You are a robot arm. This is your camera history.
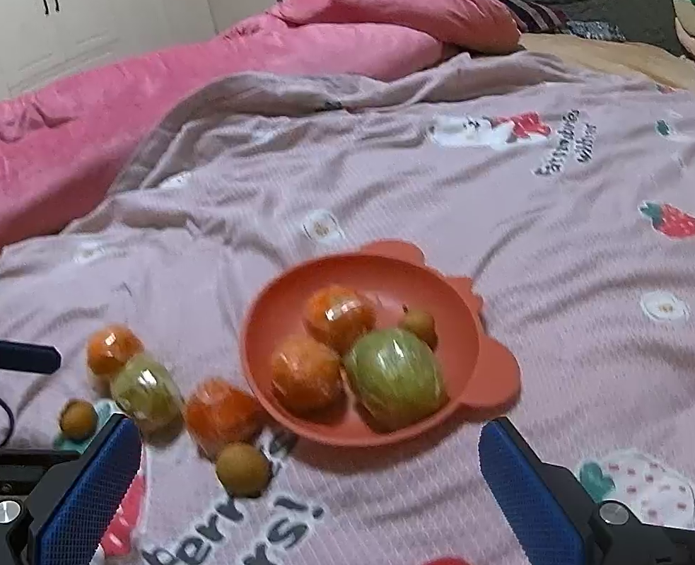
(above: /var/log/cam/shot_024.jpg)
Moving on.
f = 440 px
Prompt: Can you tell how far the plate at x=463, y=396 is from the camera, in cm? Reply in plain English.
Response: I'd estimate 19.8 cm.

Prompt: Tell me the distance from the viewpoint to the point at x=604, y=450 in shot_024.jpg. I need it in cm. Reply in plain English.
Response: It's about 16.7 cm away.

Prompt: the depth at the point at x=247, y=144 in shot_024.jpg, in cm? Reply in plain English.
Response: Approximately 51.5 cm.

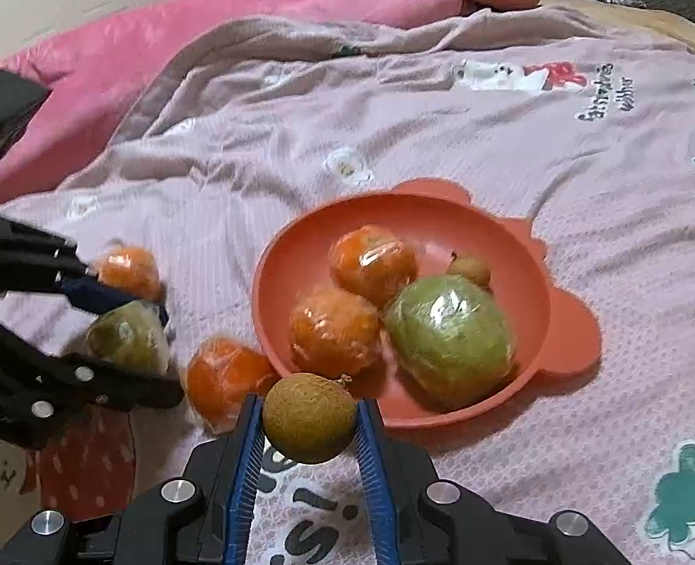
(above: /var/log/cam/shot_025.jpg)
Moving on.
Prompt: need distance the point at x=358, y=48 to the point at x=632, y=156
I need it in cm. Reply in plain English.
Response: I'd say 35.8 cm.

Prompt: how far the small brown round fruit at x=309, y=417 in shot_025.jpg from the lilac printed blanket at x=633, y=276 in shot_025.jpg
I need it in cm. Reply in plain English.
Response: 18.1 cm or so.

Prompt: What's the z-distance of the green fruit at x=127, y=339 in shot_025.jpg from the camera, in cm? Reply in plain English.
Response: Looks like 17.1 cm.

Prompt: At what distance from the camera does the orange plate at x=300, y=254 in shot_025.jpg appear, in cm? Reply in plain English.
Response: Roughly 23.6 cm from the viewpoint.

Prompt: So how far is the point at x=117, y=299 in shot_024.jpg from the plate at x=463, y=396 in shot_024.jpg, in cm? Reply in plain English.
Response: 27.7 cm or so.

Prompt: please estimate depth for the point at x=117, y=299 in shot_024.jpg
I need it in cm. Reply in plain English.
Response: The camera is 32.2 cm from the point at x=117, y=299 in shot_024.jpg.

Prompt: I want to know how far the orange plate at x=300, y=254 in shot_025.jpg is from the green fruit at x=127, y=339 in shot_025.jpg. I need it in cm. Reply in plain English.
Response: Looks like 10.4 cm.

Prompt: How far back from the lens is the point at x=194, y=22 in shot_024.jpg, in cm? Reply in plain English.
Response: It's roughly 238.6 cm from the lens.

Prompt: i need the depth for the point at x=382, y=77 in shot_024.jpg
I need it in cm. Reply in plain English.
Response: Its depth is about 69.9 cm.

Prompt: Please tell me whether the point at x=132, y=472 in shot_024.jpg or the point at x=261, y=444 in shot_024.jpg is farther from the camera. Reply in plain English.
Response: The point at x=261, y=444 in shot_024.jpg sits farther back.

